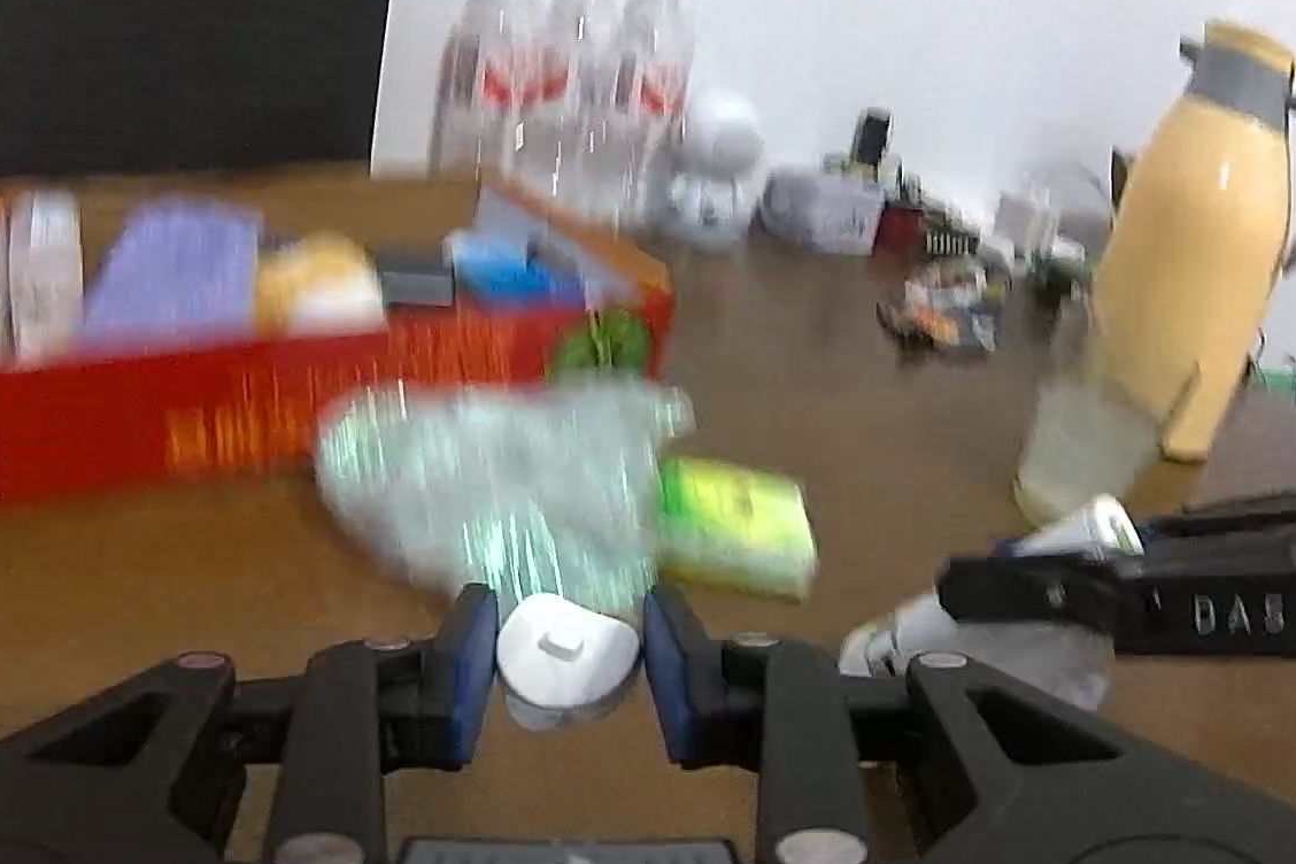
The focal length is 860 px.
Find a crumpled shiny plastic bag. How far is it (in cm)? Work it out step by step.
Location: (492, 483)
Edge pixels: (316, 475), (658, 499)
Size in the image = √((658 − 316)² + (499 − 475)²) = 343 px
Real size ≈ 12.5 cm
Depth = focal length × real size / size in the image = 860 × 12.5 / 343 = 31.3 cm
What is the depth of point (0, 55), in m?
0.389
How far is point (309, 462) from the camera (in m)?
0.351
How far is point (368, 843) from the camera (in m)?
0.062
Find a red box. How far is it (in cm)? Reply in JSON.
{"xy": [182, 414], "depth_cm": 30.6}
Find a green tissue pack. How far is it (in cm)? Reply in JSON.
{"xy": [739, 529], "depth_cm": 33.3}
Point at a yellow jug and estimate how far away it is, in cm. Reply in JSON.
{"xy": [1204, 241], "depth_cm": 45.2}
